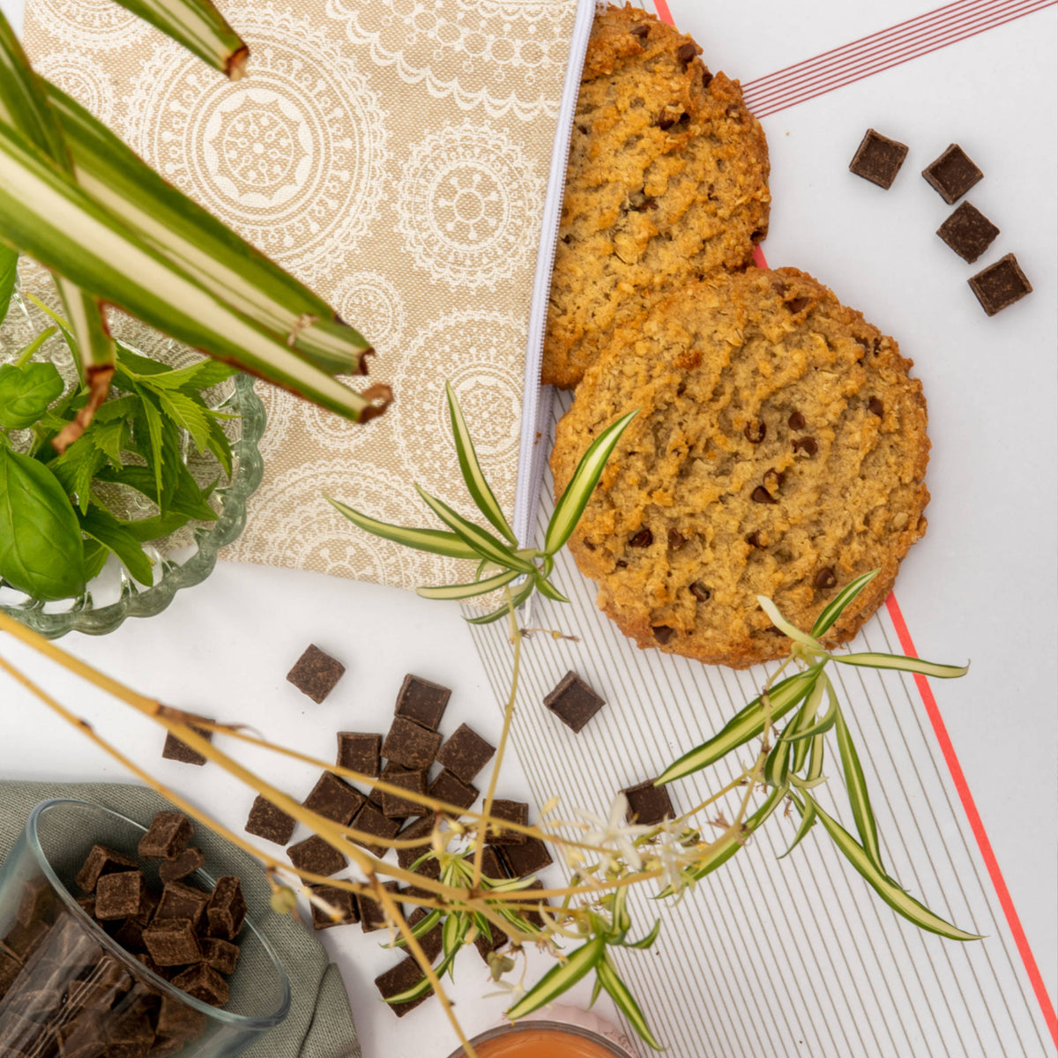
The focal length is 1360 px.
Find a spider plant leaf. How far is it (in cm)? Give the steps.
Position in the image: (888, 883)
Edges: (805, 794), (979, 938)
Apparent size = sqrt((979 - 805)**2 + (938 - 794)**2) = 226 px
Physical size ~ 4.5 cm
Distance from the camera = focal length * physical size / apparent size = 1360 * 4.5 / 226 = 27.1 cm
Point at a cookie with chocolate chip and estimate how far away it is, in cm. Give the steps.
Position in the image: (745, 465)
Edges: (666, 650), (824, 287)
Apparent size = sqrt((824 - 666)**2 + (650 - 287)**2) = 396 px
Physical size ~ 9.2 cm
Distance from the camera = focal length * physical size / apparent size = 1360 * 9.2 / 396 = 31.6 cm
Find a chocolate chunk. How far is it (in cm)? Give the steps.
Position in the image: (573, 702)
Edges: (555, 684), (591, 718)
Apparent size = sqrt((591 - 555)**2 + (718 - 684)**2) = 50 px
Physical size ~ 1.2 cm
Distance from the camera = focal length * physical size / apparent size = 1360 * 1.2 / 50 = 32.6 cm
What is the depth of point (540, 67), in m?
0.32
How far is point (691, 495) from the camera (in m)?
0.32
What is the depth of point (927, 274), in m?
0.33
